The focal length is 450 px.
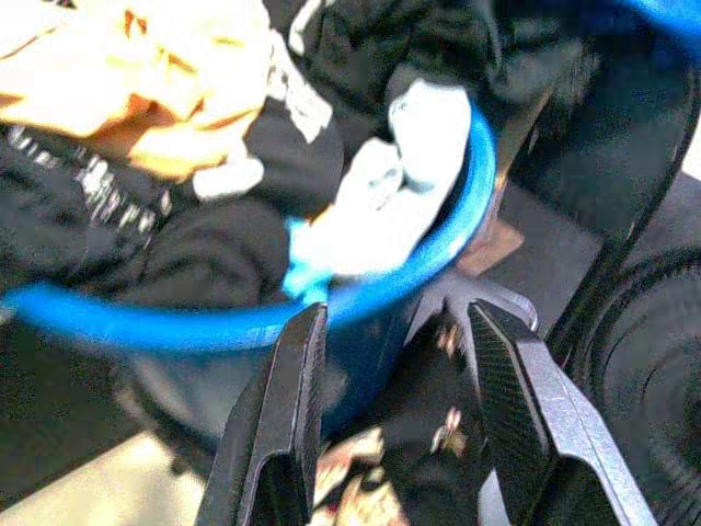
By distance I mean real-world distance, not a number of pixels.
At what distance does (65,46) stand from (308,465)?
11.04 inches

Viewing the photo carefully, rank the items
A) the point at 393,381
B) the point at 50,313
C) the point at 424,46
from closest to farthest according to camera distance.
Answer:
the point at 50,313
the point at 424,46
the point at 393,381

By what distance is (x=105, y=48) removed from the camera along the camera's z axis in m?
0.26

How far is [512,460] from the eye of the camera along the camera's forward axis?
3.26 inches

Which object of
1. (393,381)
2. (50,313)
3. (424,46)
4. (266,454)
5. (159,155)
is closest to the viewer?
(266,454)

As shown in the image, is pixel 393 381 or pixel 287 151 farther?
pixel 393 381

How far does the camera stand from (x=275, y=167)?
279mm

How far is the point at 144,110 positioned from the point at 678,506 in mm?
594

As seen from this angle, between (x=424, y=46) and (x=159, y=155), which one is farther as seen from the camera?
(x=424, y=46)

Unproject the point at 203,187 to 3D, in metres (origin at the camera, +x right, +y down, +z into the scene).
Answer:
(-0.086, -0.040, 0.259)

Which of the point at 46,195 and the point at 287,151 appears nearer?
the point at 46,195

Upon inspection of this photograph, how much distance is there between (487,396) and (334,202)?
0.21 m

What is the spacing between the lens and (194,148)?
0.27 m

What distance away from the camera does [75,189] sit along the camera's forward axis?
232 millimetres

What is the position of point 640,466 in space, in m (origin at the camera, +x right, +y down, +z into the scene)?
(0.311, 0.224, 0.469)

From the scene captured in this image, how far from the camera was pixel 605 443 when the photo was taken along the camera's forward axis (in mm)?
68

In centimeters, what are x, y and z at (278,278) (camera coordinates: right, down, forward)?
(-4.2, 1.3, 26.4)

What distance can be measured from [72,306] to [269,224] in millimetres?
111

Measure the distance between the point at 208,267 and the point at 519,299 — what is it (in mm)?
382

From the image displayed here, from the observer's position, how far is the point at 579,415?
2.82 inches

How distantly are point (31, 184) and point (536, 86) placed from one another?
0.32m

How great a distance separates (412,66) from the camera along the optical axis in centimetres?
31.5

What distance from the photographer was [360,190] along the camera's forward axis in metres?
0.29
